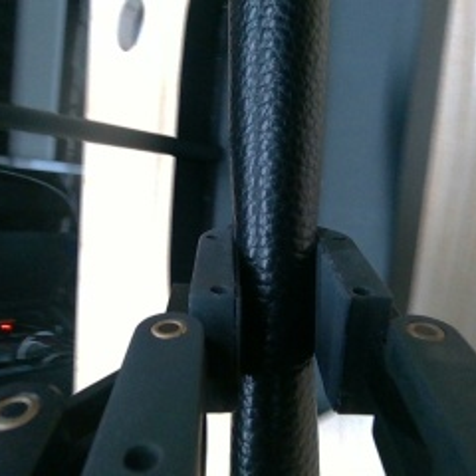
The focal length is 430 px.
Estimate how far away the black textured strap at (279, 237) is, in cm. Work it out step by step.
Real size ≈ 1.7 cm
Edges: (235, 237), (314, 237)
Size in pixels = 314 - 235 = 79 px
Distance = focal length × real size / size in pixels = 430 × 1.7 / 79 = 9.3 cm
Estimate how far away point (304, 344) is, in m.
0.093
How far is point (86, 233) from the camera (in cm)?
46.0
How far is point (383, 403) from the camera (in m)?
0.072
